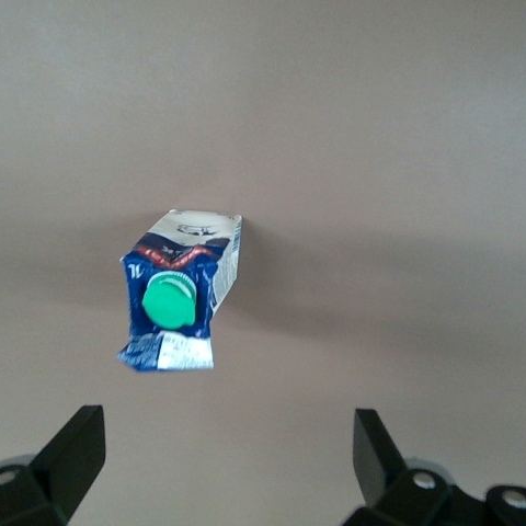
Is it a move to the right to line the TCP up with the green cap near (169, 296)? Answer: no
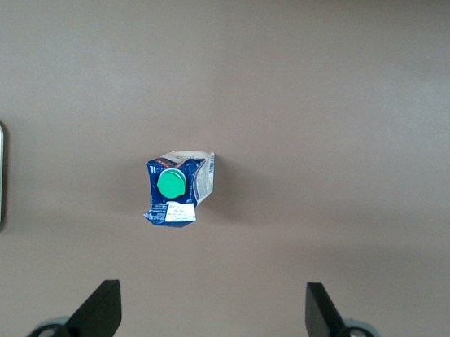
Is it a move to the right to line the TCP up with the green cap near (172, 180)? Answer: no
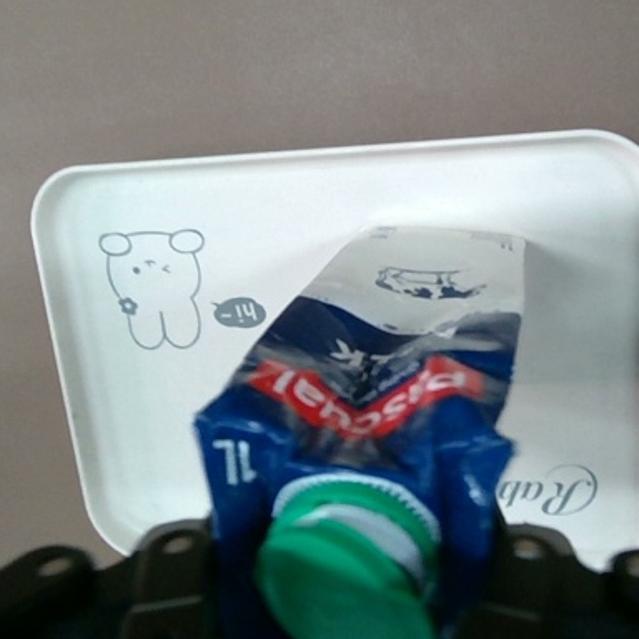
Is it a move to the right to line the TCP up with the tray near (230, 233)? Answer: no
